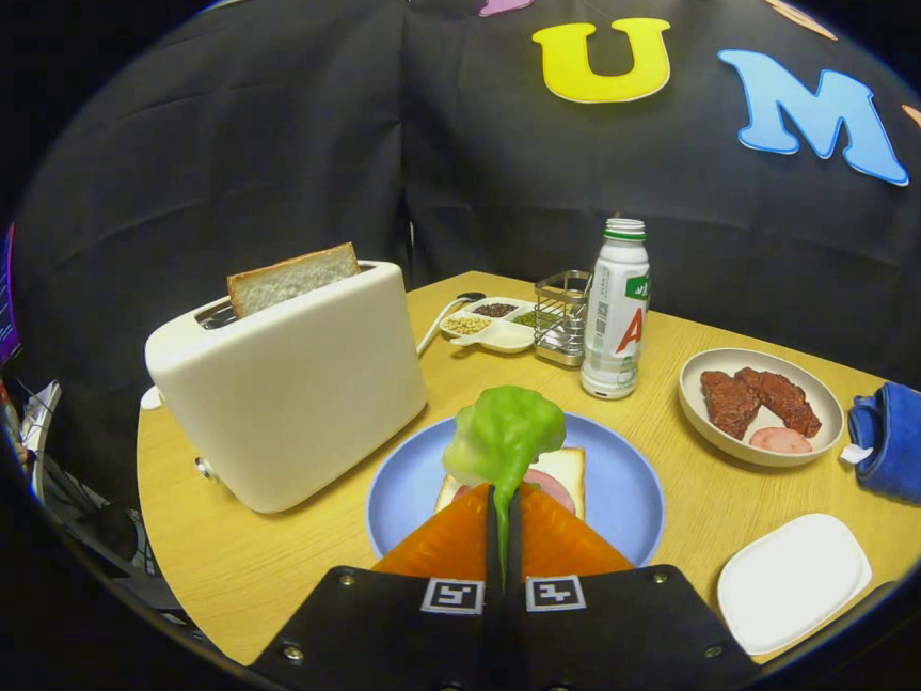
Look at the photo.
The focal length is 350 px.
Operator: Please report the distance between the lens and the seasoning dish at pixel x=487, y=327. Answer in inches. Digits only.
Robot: 18.9
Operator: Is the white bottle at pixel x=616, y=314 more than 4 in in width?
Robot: Nope.
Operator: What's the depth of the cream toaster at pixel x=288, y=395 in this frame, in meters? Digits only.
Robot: 0.200
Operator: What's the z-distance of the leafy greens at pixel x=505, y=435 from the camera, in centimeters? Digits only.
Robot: 14.6
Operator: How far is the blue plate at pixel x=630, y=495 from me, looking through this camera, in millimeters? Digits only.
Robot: 220
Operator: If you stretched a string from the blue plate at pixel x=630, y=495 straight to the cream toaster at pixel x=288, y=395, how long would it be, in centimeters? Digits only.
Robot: 25.0
